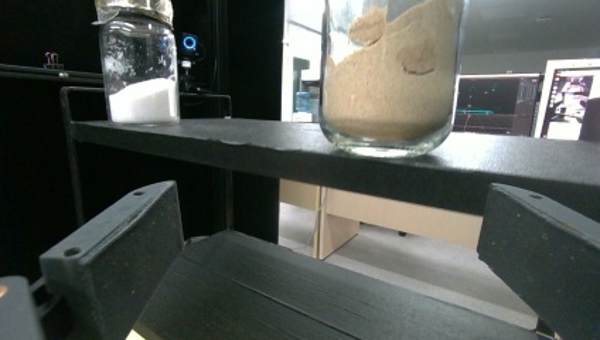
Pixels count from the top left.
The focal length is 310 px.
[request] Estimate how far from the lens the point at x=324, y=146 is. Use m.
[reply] 0.152
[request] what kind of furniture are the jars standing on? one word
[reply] shelf
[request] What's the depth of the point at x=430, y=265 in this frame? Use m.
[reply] 2.155
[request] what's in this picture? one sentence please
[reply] two glass jars, one with white powder and one with a tan-brown powder, sit on a black shelf in front of a robot gripper's dark fingers, with screens and furniture in the background.
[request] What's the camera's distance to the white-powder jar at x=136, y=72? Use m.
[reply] 0.239
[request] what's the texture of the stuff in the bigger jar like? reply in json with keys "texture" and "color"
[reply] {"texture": "powdery", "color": "tan-brown"}
